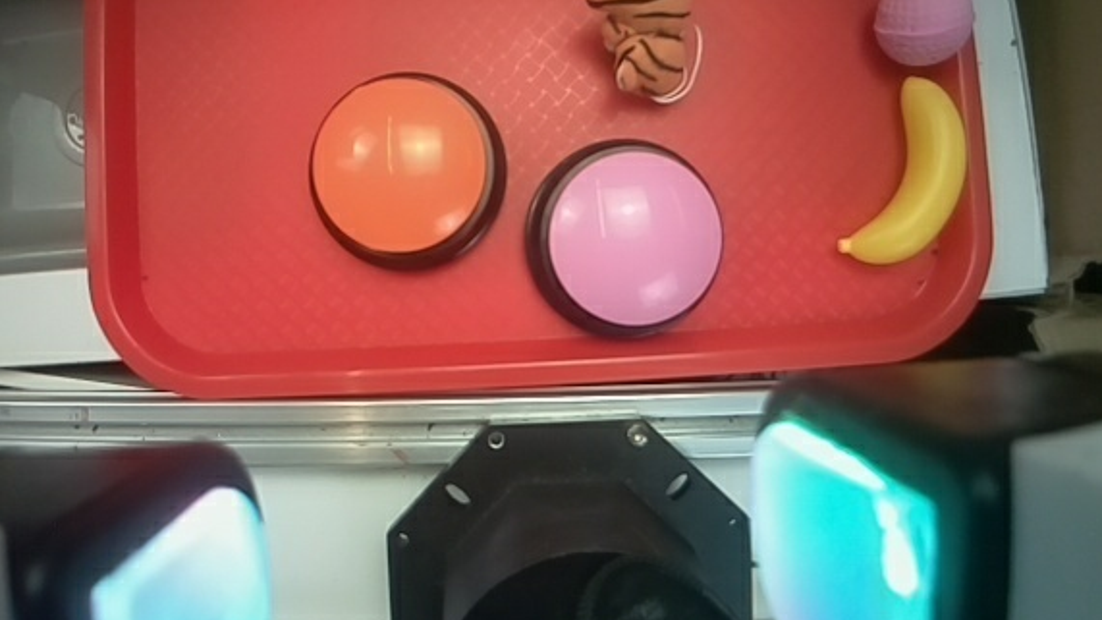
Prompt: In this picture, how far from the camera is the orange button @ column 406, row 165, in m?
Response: about 0.260 metres

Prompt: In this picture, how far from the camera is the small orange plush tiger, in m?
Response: about 0.256 metres

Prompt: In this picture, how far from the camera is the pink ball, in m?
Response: about 0.259 metres

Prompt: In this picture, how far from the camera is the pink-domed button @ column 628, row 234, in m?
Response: about 0.258 metres

